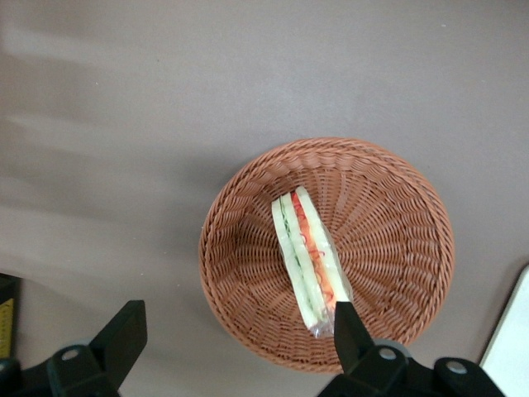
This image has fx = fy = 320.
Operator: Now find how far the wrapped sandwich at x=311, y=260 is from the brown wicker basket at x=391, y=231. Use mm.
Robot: Approx. 133 mm
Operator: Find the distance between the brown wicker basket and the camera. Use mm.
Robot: Approx. 401 mm
